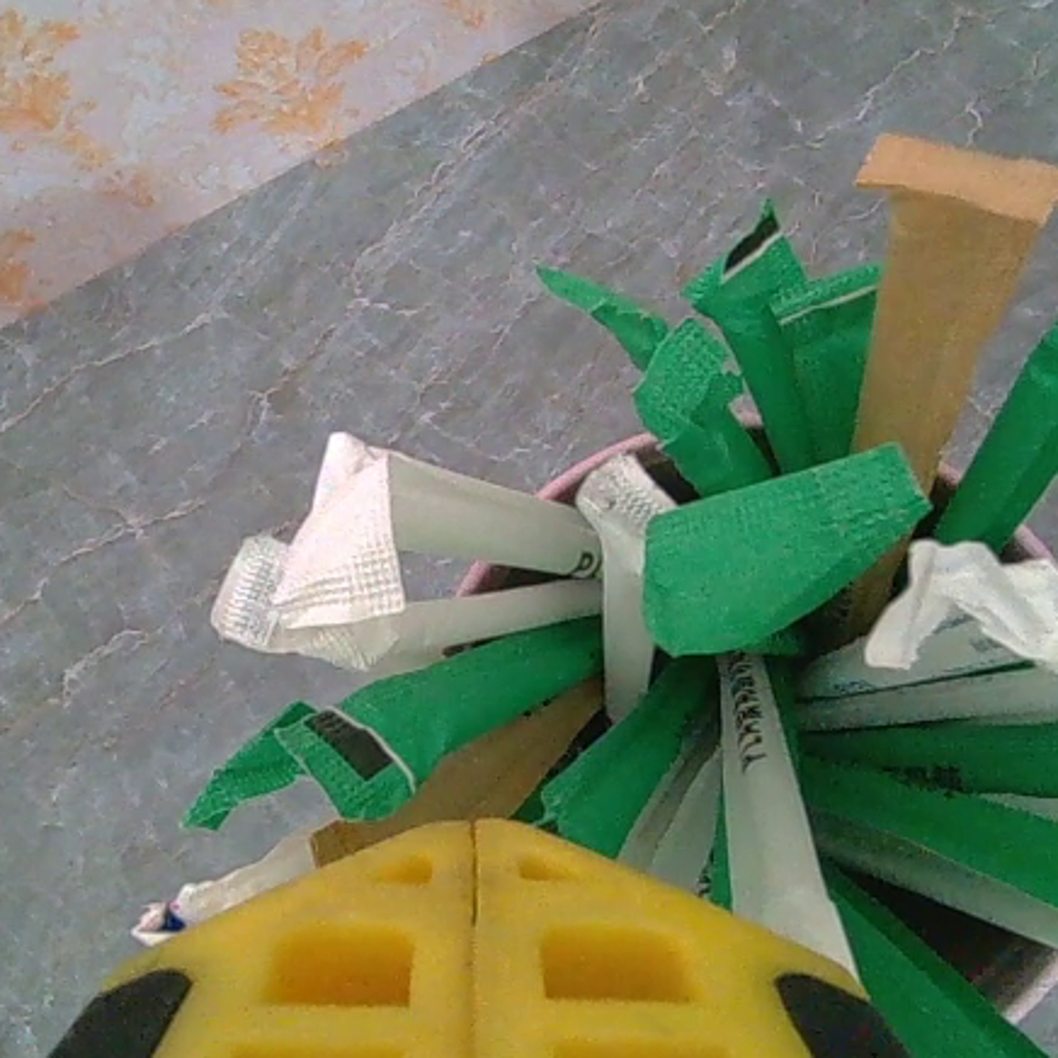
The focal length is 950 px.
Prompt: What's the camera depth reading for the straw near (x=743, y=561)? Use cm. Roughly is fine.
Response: 8 centimeters

